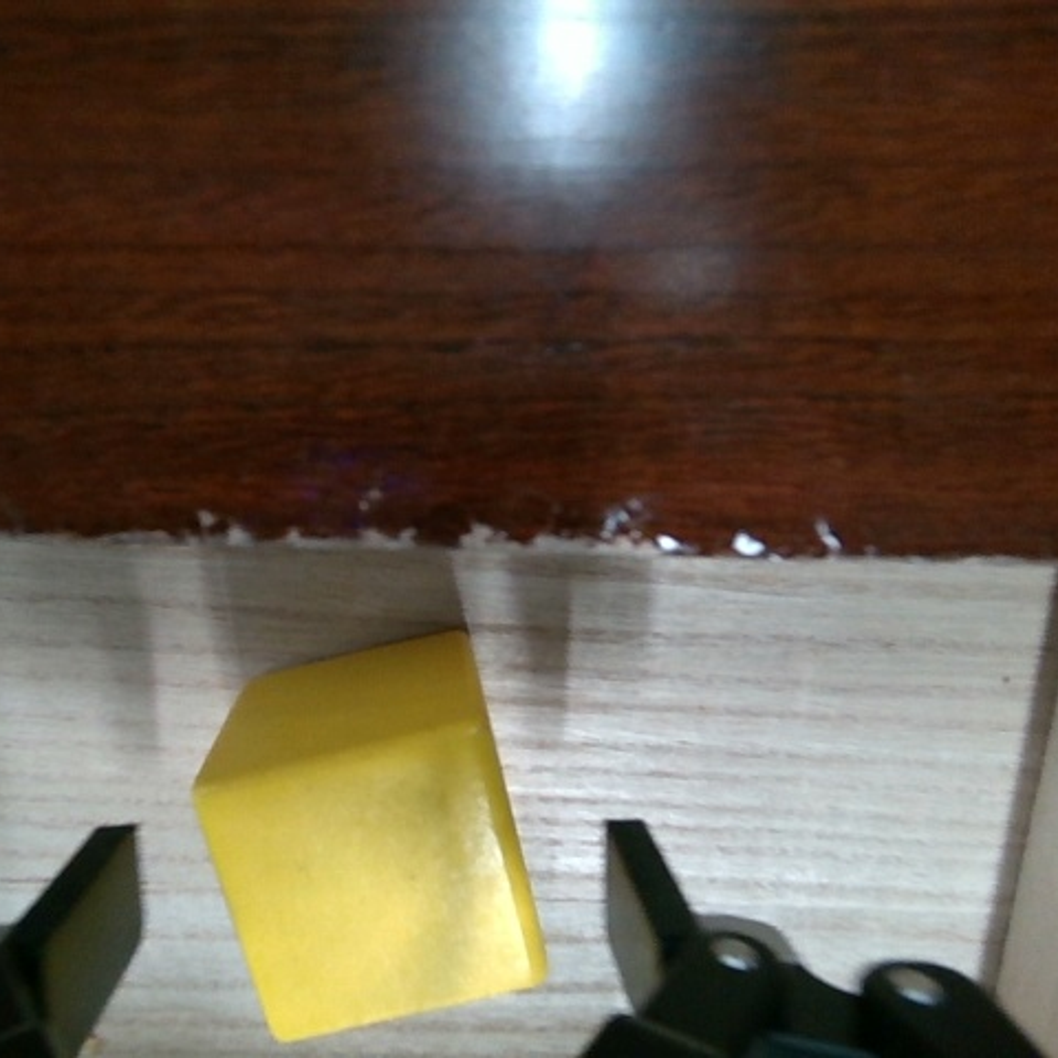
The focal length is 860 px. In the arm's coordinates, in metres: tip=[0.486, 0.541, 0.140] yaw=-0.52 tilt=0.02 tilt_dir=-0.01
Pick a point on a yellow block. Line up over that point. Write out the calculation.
Yellow block: at (371, 829)
Going straight down, the gripper lands at: (372, 842)
Offset right in the image ~ 0.001 m
Offset up in the image ~ 0.017 m
Image right, in the arm's axes = (cos(yaw), sin(yaw)) = (cos(-0.52), sin(-0.52)) = (0.868, -0.497)
Image up, in the arm's axes = (-sin(yaw), cos(yaw)) = (0.497, 0.868)
Move = offset right * image right + offset up * image up = 0.001 * (0.868, -0.497) + 0.017 * (0.497, 0.868) = (0.009, 0.014) m
New position = tip + move = (0.486, 0.541) + (0.009, 0.014) = (0.495, 0.555) m
Distance to move = sqrt(0.009**2 + 0.014**2) = 0.017 m
Lined up before the move (within 0.02 m)? 0.017 < 0.02, so yes
